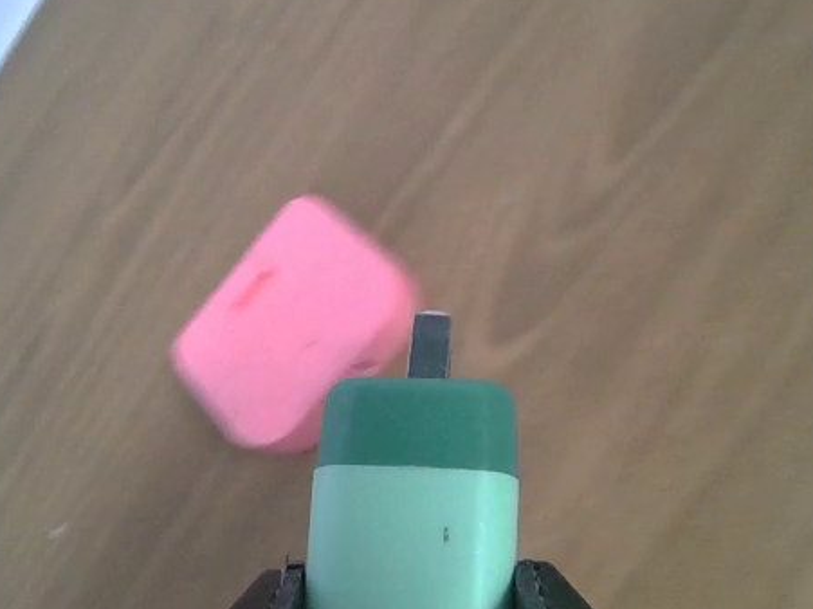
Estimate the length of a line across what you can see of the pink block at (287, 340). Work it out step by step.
Actual size: about 6.7 cm
Opposite edges: (216, 422), (374, 242)
Size in the image = sqrt((374 - 216)^2 + (422 - 242)^2) = 240 px
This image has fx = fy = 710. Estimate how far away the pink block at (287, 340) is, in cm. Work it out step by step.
Distance = focal length * actual size / size in the image = 710 * 6.7 / 240 = 19.8 cm
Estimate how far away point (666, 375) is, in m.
0.167
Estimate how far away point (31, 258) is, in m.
0.280
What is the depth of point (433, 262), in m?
0.202
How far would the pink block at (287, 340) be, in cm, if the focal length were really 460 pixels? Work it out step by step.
Distance = focal length * actual size / size in the image = 460 * 6.7 / 240 = 12.8 cm
